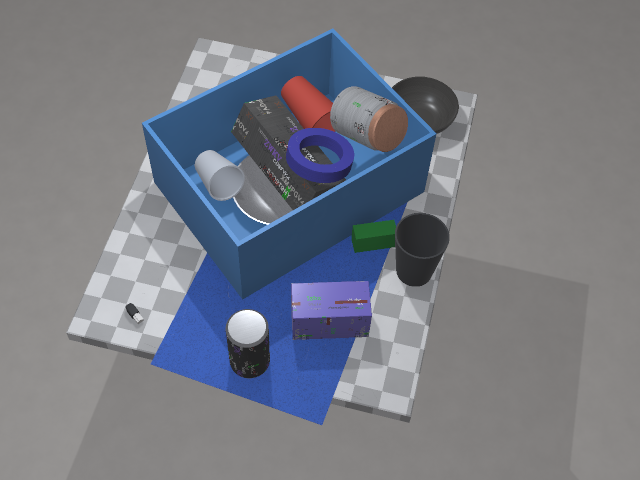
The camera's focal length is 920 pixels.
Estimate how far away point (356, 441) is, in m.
2.277
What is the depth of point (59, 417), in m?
2.289
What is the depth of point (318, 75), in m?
1.760
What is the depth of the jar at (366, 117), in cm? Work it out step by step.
Physical span ≈ 13.3 cm
Edges: (334, 102), (404, 135)
Span in pixels = √((404 − 334)² + (135 − 102)²) = 77 px
Depth = focal length × physical span ÷ span in pixels = 920 × 13.3 ÷ 77 = 158.9 cm
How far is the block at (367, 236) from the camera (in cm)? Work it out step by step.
Physical span ≈ 7.5 cm
Edges: (351, 239), (394, 233)
Span in pixels = √((394 − 351)² + (239 − 233)²) = 43 px
Depth = focal length × physical span ÷ span in pixels = 920 × 7.5 ÷ 43 = 160.5 cm
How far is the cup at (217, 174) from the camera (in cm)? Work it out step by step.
Physical span ≈ 9.4 cm
Edges: (199, 156), (236, 193)
Span in pixels = √((236 − 199)² + (193 − 156)²) = 52 px
Depth = focal length × physical span ÷ span in pixels = 920 × 9.4 ÷ 52 = 166.3 cm
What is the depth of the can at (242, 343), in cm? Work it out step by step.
Physical span ≈ 6.3 cm
Edges: (227, 344), (268, 342)
Span in pixels = √((268 − 227)² + (344 − 342)²) = 41 px
Depth = focal length × physical span ÷ span in pixels = 920 × 6.3 ÷ 41 = 141.4 cm
